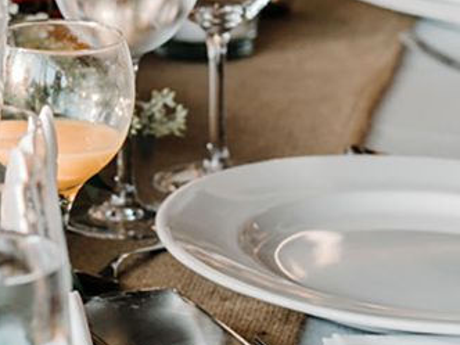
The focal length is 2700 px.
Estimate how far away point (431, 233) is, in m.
1.591
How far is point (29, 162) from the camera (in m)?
1.158
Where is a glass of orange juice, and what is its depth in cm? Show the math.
Location: (74, 92)
Edge pixels: (51, 20), (97, 172)
Size in the image = √((97 − 51)² + (172 − 20)²) = 159 px
True size ≈ 8.6 cm
Distance from the camera = focal length × true size / size in the image = 2700 × 8.6 / 159 = 146.0 cm
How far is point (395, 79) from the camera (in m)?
1.967
